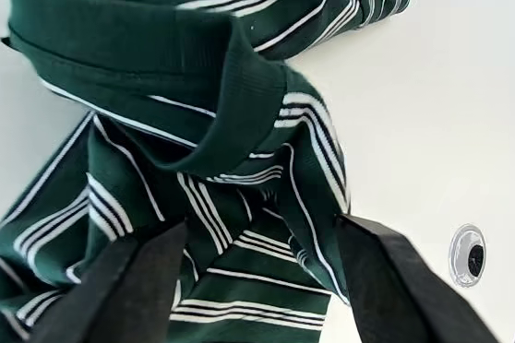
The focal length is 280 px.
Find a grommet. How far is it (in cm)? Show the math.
Position in the image: (464, 256)
Edges: (467, 224), (467, 287)
Apparent span = 287 - 224 = 63 px
True span ≈ 6.2 cm
Distance = focal length * true span / apparent span = 280 * 6.2 / 63 = 27.6 cm
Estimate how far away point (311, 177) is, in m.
0.106
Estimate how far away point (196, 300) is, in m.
0.119
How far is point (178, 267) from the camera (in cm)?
9.2
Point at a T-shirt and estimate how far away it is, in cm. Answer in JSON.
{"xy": [209, 104], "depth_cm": 8.5}
